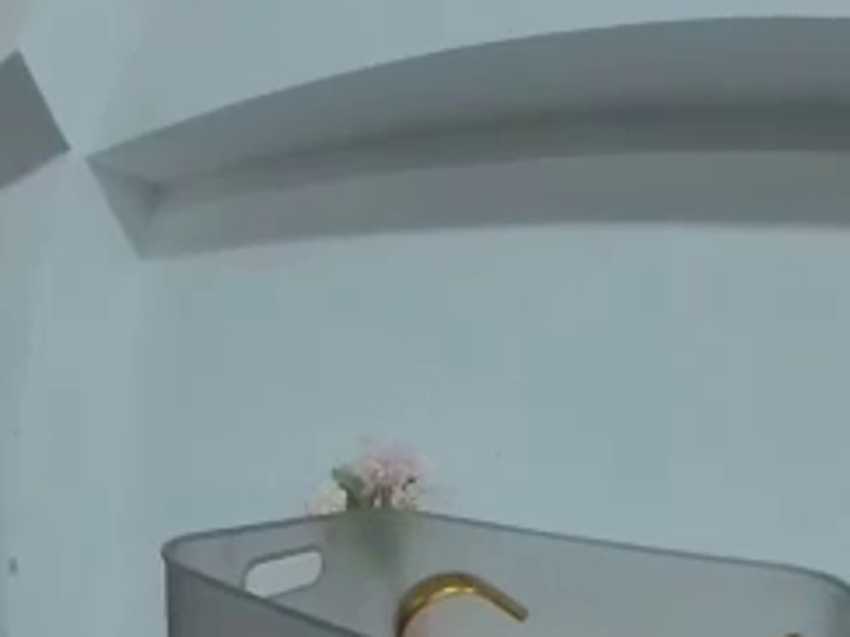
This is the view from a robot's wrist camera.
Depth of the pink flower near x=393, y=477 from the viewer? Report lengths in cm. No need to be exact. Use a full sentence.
The camera sees the pink flower near x=393, y=477 at a depth of 56 cm.
